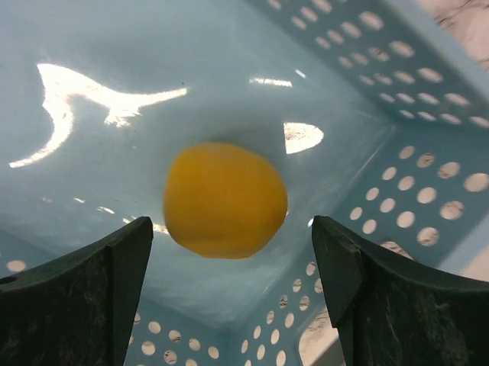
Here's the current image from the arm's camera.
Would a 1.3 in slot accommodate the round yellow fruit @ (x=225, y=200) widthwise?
no
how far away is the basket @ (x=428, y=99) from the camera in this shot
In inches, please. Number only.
5.0
